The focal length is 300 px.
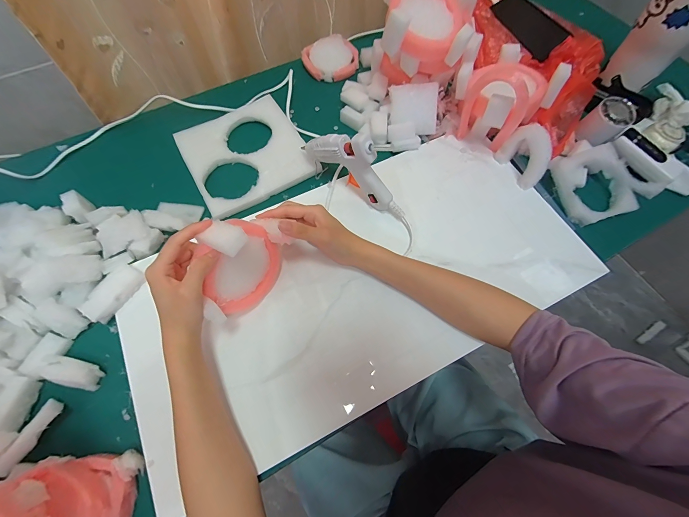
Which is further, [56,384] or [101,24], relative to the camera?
[101,24]

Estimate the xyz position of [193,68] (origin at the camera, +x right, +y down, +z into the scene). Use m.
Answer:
(-0.299, -0.378, 0.592)

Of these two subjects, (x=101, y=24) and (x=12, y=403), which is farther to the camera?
(x=101, y=24)

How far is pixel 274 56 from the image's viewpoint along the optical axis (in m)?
0.676

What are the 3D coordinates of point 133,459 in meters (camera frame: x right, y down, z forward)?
(-0.217, 0.206, 0.306)

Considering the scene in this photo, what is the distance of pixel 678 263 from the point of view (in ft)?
3.442

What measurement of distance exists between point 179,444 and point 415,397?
15.38 inches

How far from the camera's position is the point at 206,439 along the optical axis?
0.271 metres

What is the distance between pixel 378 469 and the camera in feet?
1.548

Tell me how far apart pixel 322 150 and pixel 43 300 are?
38.5 centimetres

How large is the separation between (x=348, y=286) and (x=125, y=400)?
288 mm

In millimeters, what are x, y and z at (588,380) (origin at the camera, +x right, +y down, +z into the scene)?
(206, 103, 253)

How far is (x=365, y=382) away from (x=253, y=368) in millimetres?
133

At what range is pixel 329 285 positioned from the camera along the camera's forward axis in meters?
0.386

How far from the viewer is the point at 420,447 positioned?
500 mm

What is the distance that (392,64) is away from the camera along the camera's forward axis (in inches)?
19.48

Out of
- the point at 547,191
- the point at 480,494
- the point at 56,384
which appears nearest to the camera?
the point at 480,494

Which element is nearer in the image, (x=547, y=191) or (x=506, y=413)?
(x=547, y=191)

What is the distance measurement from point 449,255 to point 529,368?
6.29 inches

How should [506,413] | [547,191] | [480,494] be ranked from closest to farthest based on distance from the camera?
1. [480,494]
2. [547,191]
3. [506,413]

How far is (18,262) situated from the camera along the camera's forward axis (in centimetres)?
35.6

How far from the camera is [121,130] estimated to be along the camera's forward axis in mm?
486

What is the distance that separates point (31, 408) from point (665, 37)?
3.109 feet
